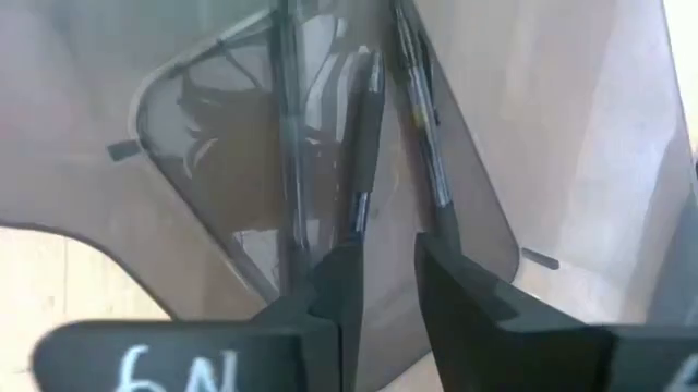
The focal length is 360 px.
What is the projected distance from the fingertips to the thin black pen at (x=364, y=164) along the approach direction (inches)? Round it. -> Something like 2 inches.
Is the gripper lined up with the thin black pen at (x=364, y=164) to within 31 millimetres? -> yes
